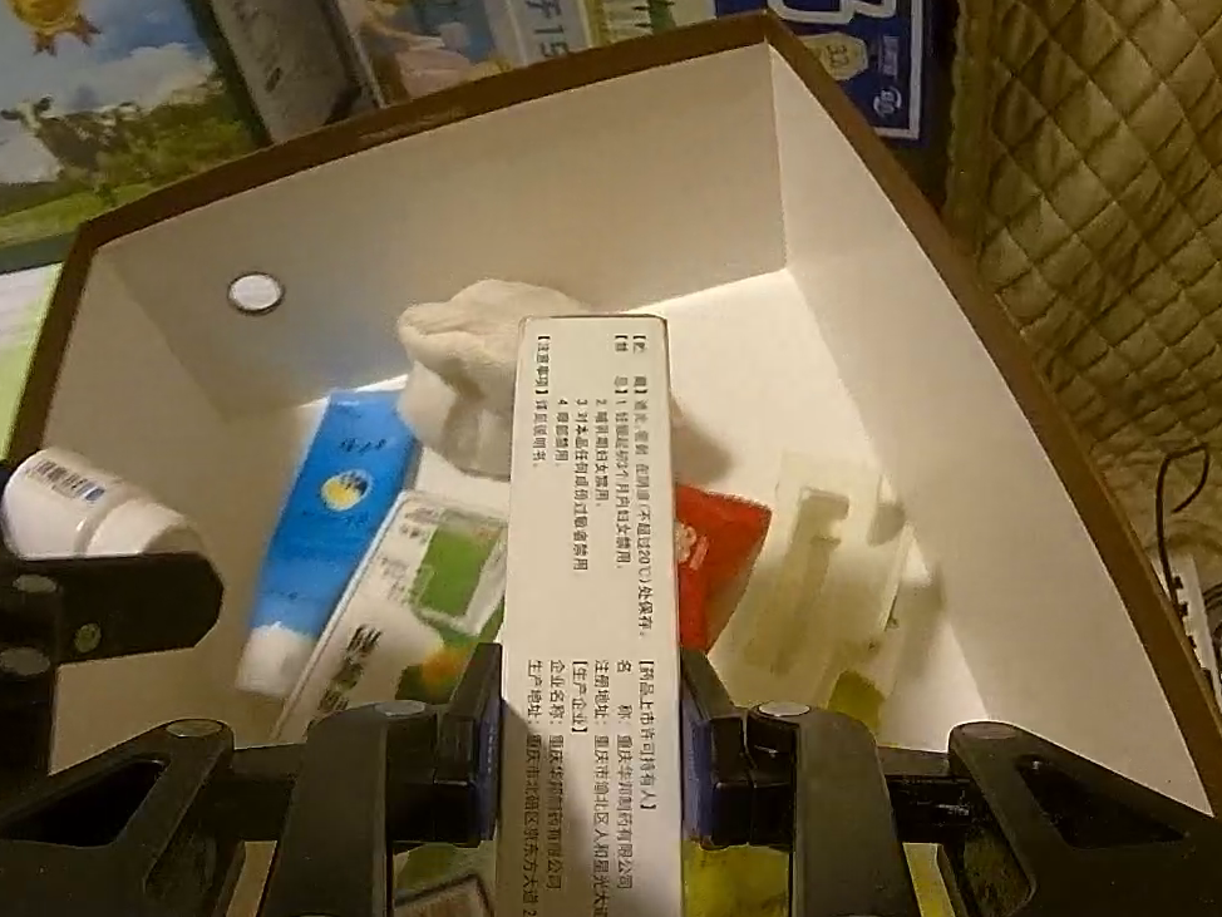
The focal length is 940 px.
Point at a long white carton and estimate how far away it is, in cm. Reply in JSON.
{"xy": [591, 620], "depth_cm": 12.4}
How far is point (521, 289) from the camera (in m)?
0.315
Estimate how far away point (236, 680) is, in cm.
26.4
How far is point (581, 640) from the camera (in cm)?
12.3
